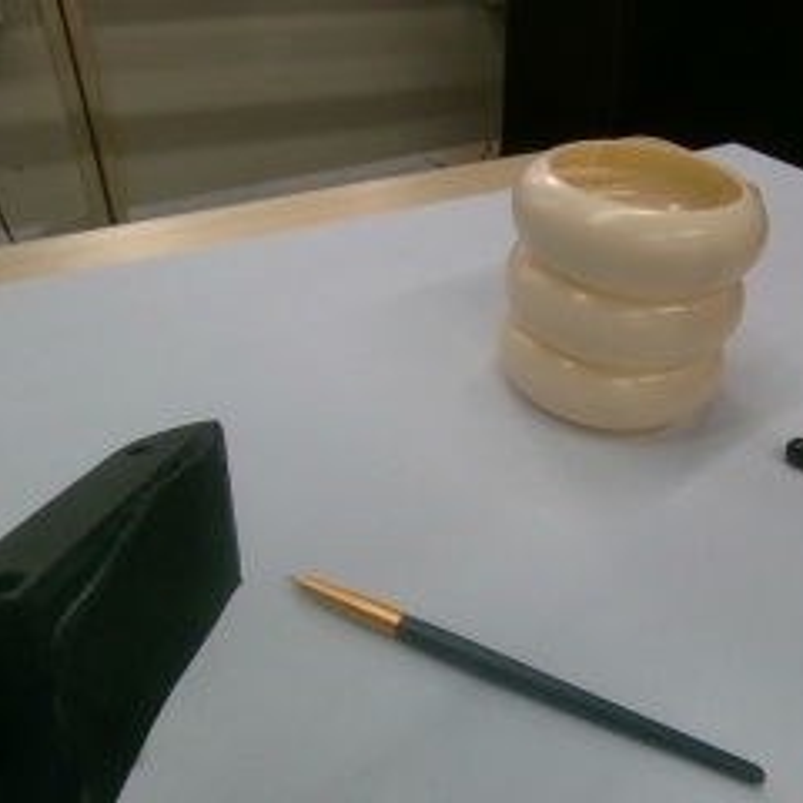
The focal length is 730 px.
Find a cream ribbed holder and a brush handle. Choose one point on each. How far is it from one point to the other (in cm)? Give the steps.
Cream ribbed holder: at (640, 222), depth ≈ 25.6 cm
Brush handle: at (446, 644), depth ≈ 21.6 cm
Difference across the image ≈ 15.1 cm
Depth difference = 25.6 - 21.6 = 4.0 cm
Distance = √(difference across the image² + depth difference²) = √(15.1² + 4.0²) = 15.6 cm
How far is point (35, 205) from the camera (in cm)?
132.8
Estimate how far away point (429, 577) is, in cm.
24.3
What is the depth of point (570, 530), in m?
0.266
